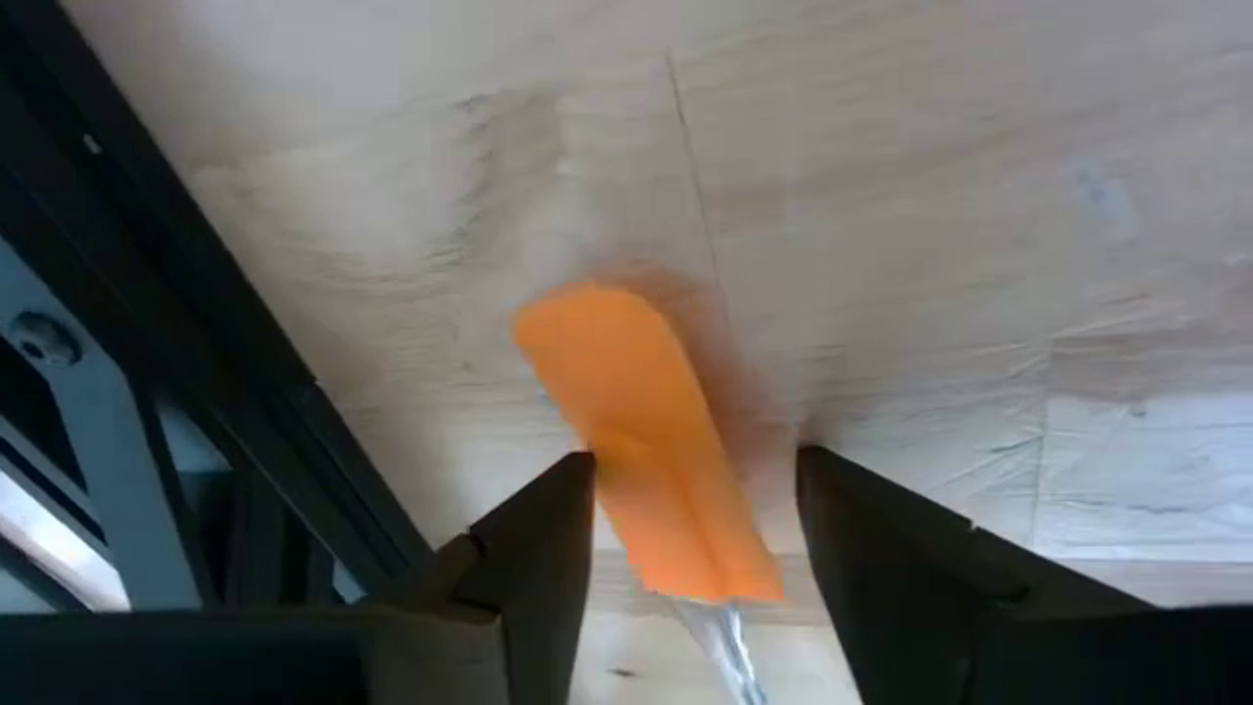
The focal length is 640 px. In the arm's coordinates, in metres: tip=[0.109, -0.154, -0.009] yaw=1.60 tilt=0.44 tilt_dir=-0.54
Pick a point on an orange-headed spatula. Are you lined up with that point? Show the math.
Orange-headed spatula: at (637, 441)
Spot straight below the gripper: (689, 469)
Gap right in the image ≈ -0.009 m
Gap up in the image ≈ 0.005 m
Image right, in the arm's axes = (cos(yaw), sin(yaw)) = (cos(1.60), sin(1.60)) = (-0.029, 1.000)
Image up, in the arm's axes = (-sin(yaw), cos(yaw)) = (-1.000, -0.029)
Move = gap right × image right + gap up × image up = -0.009 × (-0.029, 1.000) + 0.005 × (-1.000, -0.029) = (-0.005, -0.009) m
Goal = tip + move = (0.109, -0.154) + (-0.005, -0.009) = (0.104, -0.163) m
Length of the move = √((-0.005)² + (-0.009)²) = 0.010 m
Lined up (within 0.02 m)? 0.010 < 0.02, so yes
